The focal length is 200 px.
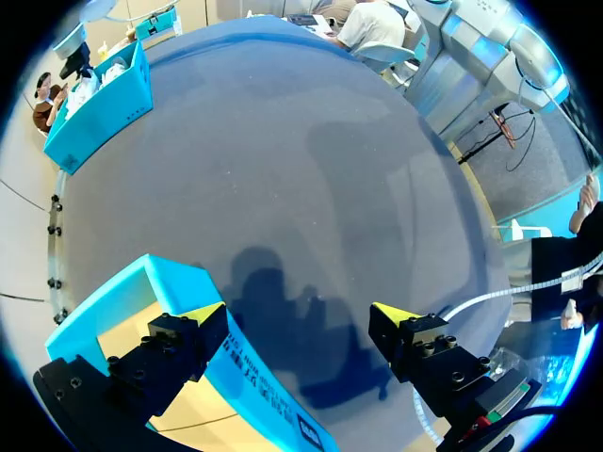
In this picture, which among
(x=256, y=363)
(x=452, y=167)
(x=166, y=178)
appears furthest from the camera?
(x=452, y=167)

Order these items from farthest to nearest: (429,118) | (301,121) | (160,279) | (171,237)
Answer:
(429,118)
(301,121)
(171,237)
(160,279)

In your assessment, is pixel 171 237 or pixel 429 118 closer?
pixel 171 237

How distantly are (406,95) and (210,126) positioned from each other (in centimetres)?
91.2

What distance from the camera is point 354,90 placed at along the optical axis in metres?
0.40

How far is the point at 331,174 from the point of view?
321mm

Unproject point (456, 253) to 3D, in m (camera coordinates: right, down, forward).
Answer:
(0.334, 0.050, 0.327)

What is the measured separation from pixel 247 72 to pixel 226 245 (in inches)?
17.21

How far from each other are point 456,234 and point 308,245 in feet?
1.11

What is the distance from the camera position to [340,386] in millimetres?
234

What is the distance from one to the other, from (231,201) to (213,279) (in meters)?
0.12

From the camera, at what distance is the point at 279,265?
0.27 m

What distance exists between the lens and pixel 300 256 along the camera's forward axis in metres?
0.28

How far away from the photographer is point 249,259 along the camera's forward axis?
267 millimetres

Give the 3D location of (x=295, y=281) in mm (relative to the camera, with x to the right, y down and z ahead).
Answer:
(-6, 70, 269)

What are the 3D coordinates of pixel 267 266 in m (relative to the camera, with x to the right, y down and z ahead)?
(-0.045, 0.049, 0.268)

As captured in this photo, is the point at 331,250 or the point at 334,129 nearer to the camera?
the point at 331,250

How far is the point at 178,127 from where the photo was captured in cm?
30.5

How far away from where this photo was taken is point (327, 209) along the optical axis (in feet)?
0.99

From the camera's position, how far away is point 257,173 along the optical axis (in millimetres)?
302

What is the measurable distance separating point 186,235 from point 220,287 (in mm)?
93

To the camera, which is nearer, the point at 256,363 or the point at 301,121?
the point at 256,363

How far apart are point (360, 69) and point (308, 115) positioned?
0.34 meters
